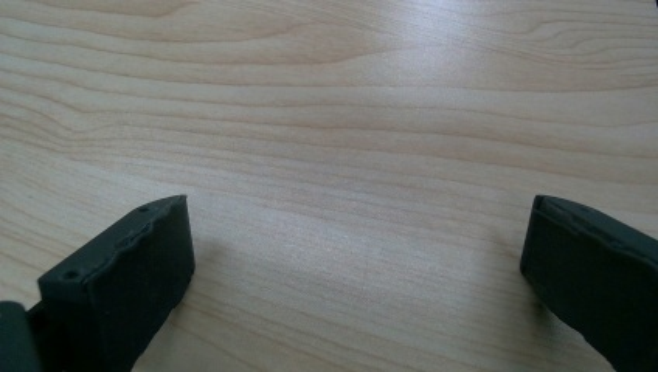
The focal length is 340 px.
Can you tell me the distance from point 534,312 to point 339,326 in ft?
0.18

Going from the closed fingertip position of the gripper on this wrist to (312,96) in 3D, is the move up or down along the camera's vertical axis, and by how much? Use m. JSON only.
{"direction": "up", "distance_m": 0.039}

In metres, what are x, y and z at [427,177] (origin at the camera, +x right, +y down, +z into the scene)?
(0.032, -0.003, 0.110)

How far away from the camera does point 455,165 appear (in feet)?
0.37

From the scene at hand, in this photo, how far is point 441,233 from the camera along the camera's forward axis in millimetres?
101

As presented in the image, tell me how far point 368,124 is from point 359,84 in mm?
19

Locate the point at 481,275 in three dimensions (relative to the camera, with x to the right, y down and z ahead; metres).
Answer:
(0.044, 0.026, 0.096)

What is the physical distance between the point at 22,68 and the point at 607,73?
22.8 centimetres

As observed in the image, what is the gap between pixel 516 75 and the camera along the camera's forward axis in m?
0.13

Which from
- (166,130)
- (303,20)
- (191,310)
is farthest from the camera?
(303,20)

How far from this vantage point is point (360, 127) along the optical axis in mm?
119

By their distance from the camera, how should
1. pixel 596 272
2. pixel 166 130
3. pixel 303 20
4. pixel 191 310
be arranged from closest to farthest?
pixel 596 272 < pixel 191 310 < pixel 166 130 < pixel 303 20

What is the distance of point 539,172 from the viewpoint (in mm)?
111

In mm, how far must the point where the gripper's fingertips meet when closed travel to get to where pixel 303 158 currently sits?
23

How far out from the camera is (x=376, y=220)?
10.3 centimetres

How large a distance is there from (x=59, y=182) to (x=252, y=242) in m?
0.07

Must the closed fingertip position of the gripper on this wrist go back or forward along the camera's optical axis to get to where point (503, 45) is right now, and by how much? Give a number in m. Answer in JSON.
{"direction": "forward", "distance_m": 0.025}

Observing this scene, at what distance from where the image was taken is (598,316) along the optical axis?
0.07 metres

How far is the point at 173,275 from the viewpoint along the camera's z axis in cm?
7.6

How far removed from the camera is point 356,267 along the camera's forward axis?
0.318 ft

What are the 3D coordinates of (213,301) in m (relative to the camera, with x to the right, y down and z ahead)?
(-0.032, 0.032, 0.093)

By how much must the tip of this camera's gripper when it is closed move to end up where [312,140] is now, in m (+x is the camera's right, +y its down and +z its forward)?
(-0.014, -0.022, 0.004)

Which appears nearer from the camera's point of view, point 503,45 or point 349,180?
point 349,180

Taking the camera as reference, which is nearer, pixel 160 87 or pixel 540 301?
pixel 540 301

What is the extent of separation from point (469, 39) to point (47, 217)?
0.543 feet

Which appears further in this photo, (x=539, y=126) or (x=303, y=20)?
(x=303, y=20)

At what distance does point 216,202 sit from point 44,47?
10.6 centimetres
